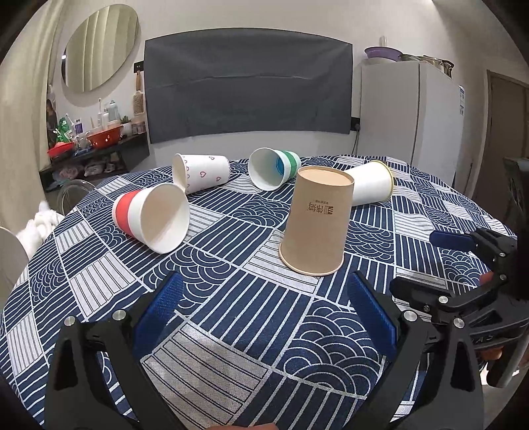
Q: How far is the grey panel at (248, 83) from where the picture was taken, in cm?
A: 87.7 centimeters.
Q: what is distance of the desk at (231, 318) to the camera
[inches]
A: 5.6 inches.
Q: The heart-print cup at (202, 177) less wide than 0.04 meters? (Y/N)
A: N.
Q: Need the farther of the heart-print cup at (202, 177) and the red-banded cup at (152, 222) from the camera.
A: The heart-print cup.
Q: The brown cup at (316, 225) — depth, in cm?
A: 16.2 centimeters.
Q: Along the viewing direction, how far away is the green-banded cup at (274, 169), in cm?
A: 36.1 centimeters.
